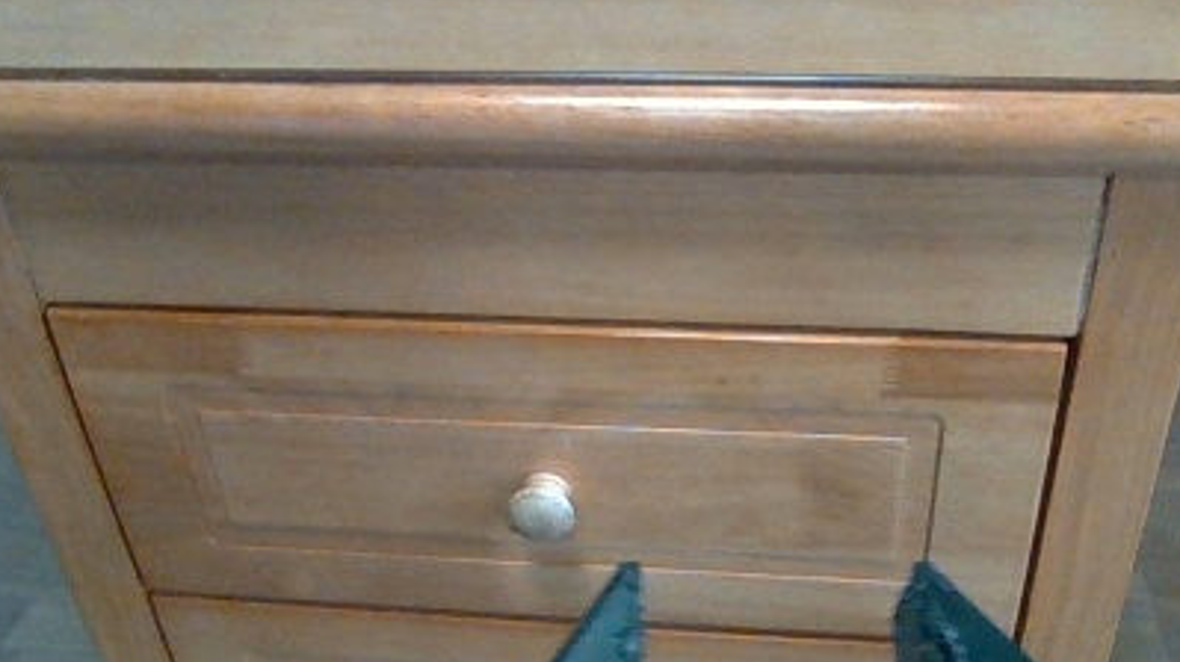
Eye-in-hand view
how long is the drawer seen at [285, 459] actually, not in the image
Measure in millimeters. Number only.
364

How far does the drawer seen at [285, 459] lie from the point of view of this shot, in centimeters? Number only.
46.0

